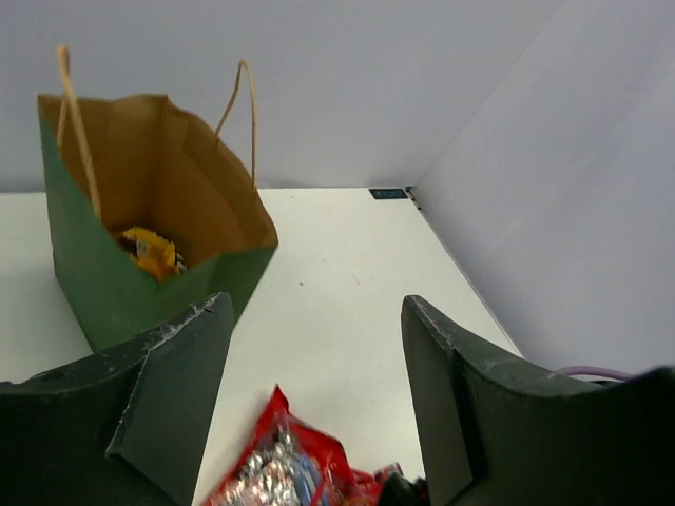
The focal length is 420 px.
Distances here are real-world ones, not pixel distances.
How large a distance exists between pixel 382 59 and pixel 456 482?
2.254ft

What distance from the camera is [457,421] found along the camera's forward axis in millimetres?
84

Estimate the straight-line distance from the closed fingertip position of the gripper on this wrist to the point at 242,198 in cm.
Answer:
24.9

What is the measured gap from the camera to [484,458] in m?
0.07

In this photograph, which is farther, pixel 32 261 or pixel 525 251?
pixel 525 251

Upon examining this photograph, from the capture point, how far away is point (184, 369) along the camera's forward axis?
10.4cm

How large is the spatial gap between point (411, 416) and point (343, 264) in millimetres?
283

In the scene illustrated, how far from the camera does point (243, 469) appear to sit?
1.416 feet

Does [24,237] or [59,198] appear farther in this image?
[24,237]

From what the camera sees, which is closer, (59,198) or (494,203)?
(59,198)

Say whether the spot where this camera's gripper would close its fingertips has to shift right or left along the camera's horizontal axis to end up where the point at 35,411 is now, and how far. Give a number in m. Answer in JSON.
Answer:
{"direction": "left", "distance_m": 0.032}

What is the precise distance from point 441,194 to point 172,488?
3.126ft

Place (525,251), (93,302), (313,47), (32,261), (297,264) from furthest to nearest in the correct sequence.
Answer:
(525,251) → (297,264) → (313,47) → (32,261) → (93,302)

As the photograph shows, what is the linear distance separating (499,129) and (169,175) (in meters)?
0.68

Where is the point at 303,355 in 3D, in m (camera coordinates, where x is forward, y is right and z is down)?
(0.603, -0.038, 0.144)

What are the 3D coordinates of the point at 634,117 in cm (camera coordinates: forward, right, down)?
(66.1, 49.2, -22.5)

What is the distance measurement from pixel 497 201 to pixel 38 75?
0.80 m

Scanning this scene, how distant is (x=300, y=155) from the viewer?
770 mm

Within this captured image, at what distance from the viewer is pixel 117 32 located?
18.59 inches

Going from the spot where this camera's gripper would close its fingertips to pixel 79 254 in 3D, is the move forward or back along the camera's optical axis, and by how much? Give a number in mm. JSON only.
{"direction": "forward", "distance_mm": 224}

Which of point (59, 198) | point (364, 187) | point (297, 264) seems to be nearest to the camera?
point (59, 198)

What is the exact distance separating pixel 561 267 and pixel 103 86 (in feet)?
2.63

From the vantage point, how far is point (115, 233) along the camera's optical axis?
51.2cm

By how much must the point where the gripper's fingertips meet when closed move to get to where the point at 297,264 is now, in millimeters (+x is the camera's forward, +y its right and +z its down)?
(559, -48, -5)

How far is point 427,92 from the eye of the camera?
2.538ft

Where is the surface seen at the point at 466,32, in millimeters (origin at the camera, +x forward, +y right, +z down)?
(689, 230, -378)

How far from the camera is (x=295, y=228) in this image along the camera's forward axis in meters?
0.76
